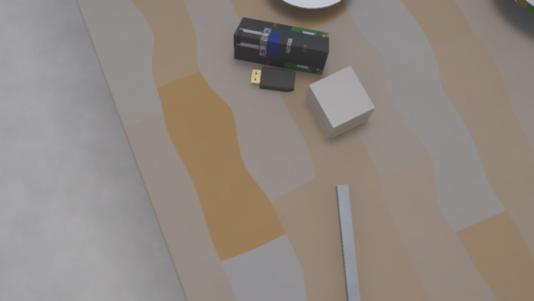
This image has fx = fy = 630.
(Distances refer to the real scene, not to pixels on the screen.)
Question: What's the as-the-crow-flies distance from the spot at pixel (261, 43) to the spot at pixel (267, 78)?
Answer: 4.2 centimeters

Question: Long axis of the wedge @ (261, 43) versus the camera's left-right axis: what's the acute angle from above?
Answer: 10 degrees

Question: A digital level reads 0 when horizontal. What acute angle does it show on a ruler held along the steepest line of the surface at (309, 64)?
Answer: 90 degrees

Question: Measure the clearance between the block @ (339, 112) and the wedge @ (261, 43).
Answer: 1.5 centimeters

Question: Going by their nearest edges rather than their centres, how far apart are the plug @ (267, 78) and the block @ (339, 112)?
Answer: 1.4 centimeters

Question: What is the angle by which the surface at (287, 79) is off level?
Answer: 2 degrees

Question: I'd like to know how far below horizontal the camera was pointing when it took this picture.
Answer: 73 degrees

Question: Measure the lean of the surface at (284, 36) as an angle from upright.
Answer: 42 degrees

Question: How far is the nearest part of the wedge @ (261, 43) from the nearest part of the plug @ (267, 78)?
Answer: 0.4 centimeters

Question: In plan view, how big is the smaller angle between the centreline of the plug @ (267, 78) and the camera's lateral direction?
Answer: 7 degrees

